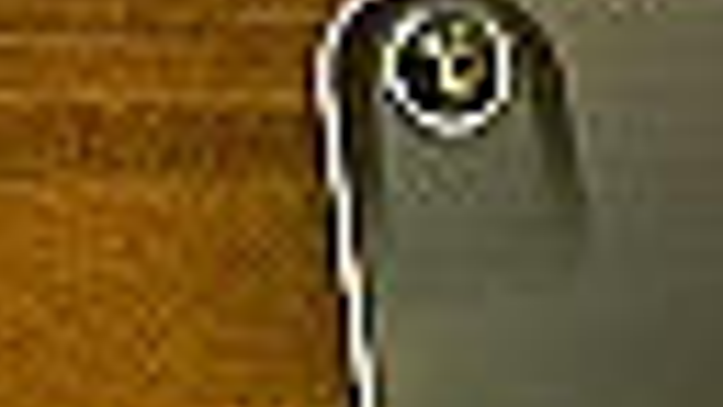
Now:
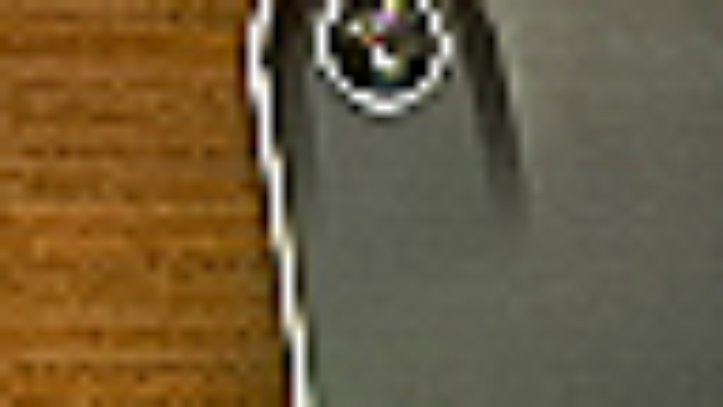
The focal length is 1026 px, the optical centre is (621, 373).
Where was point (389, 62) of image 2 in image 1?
[457, 84]
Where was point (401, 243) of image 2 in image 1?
[470, 259]
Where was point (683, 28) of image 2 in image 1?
out of view
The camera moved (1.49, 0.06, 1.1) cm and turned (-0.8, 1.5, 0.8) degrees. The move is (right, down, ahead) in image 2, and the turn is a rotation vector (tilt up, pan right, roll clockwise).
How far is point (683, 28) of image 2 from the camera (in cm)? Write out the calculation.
In image 1: out of view, so can't triangulate
Estimated depth ≈ 47.9 cm
